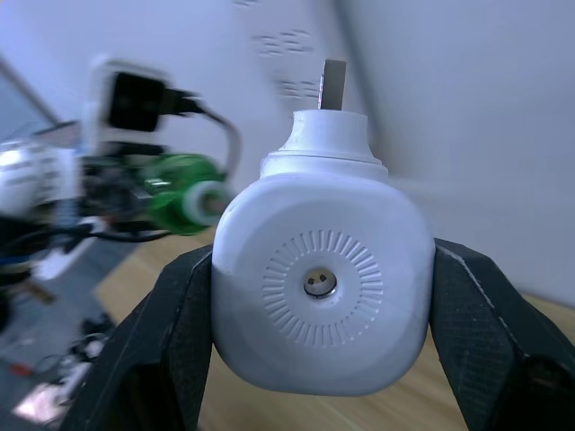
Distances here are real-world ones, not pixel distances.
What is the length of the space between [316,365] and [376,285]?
0.082 feet

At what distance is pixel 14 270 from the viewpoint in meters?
0.305

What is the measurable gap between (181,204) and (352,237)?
97 mm

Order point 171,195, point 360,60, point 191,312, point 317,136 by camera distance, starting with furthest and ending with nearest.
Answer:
1. point 360,60
2. point 171,195
3. point 317,136
4. point 191,312

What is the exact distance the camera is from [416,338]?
88mm

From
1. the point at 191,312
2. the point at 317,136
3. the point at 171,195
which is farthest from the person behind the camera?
the point at 171,195

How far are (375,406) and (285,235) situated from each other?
0.304 meters

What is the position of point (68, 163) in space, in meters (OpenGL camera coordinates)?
(-0.178, 0.041, -0.284)

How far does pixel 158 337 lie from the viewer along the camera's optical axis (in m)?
0.061

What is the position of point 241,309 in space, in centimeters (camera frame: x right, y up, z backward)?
(-1.1, -2.3, -8.7)

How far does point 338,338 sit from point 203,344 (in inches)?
1.30

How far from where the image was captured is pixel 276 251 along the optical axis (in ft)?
0.282

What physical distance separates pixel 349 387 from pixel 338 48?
229 millimetres

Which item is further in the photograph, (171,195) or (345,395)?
(171,195)

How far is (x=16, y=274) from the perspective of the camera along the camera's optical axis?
1.016 ft

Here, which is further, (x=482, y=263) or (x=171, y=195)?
(x=171, y=195)

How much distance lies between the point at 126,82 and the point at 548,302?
403 millimetres

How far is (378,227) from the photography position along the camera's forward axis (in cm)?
8.6

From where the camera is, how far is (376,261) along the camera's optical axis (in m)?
0.087

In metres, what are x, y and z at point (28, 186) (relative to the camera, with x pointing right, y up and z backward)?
(-0.208, 0.023, -0.279)

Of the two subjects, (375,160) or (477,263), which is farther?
(375,160)

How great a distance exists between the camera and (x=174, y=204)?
0.160 metres

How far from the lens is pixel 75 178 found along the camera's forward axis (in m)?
0.284
